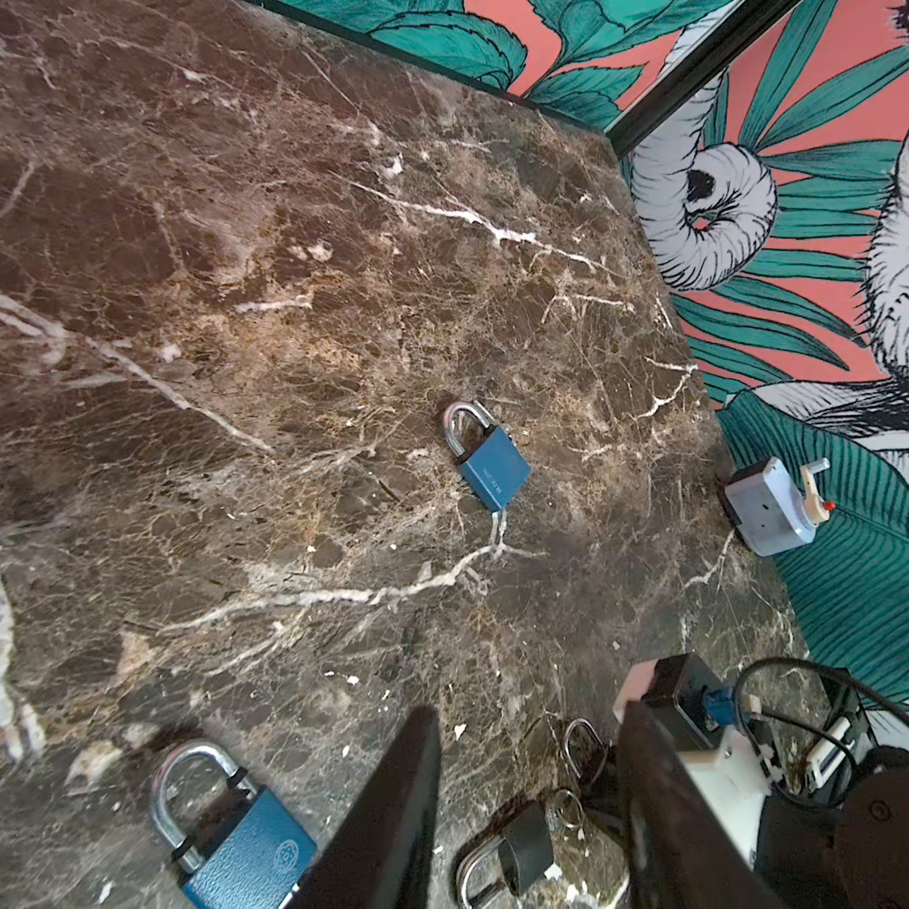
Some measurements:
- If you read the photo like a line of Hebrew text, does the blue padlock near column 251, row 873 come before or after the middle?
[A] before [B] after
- B
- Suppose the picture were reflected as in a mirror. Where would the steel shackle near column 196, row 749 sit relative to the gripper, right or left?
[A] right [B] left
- A
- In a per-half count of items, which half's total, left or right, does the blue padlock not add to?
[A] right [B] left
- A
